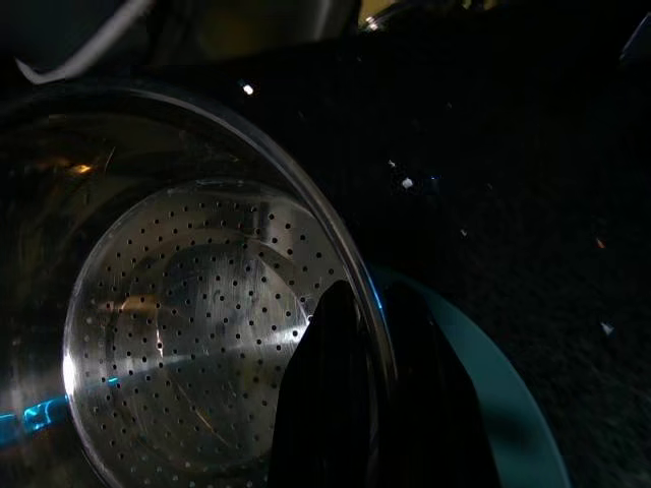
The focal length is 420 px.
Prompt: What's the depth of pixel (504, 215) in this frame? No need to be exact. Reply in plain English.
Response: Pixel (504, 215) is at a depth of 0.20 meters.

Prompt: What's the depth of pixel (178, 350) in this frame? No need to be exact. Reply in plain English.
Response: Pixel (178, 350) is at a depth of 0.15 meters.

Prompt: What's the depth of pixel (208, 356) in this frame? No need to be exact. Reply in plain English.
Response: Pixel (208, 356) is at a depth of 0.15 meters.

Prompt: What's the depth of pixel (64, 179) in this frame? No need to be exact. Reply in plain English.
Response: Pixel (64, 179) is at a depth of 0.13 meters.

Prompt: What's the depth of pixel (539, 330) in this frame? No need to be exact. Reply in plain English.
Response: Pixel (539, 330) is at a depth of 0.18 meters.

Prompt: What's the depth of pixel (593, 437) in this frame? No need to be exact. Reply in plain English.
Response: Pixel (593, 437) is at a depth of 0.16 meters.

